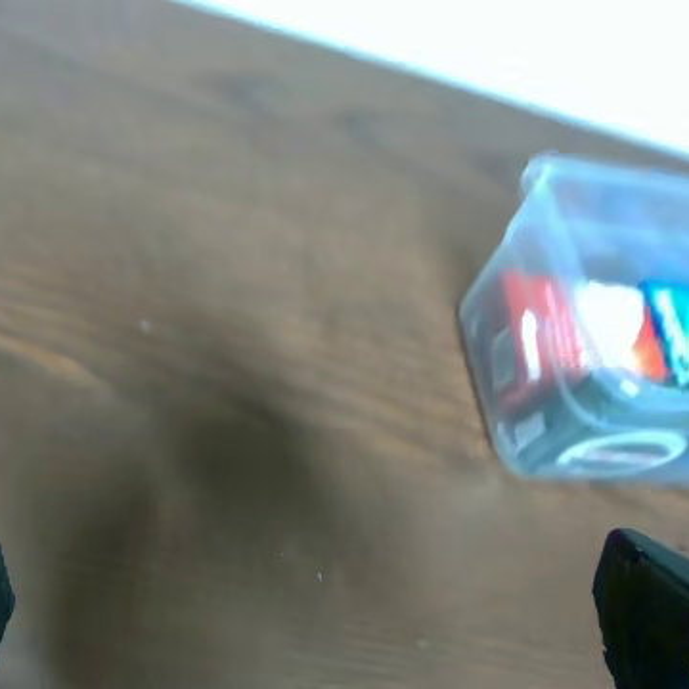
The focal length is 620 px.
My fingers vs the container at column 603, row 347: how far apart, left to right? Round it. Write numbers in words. twelve centimetres right
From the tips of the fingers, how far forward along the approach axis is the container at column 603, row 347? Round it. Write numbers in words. fifteen centimetres
